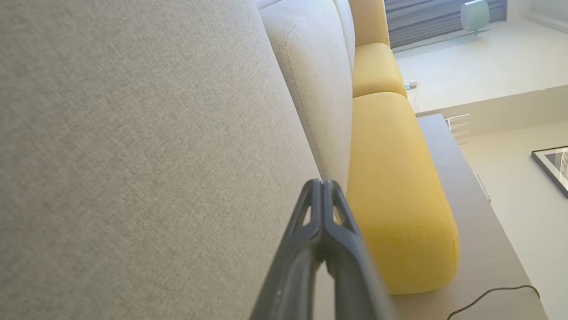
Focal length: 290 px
Prompt: Is the spot at (232,84) further away from the camera than the spot at (81,203)?
Response: Yes

Prompt: The spot at (128,10) and the spot at (561,92): which of them is farther from the lens?
Response: The spot at (561,92)

Prompt: the depth at the spot at (539,20)?
Response: ~268.2 centimetres

Prompt: Compute the depth of the spot at (294,149) in camera coordinates.
Response: ~39.5 centimetres

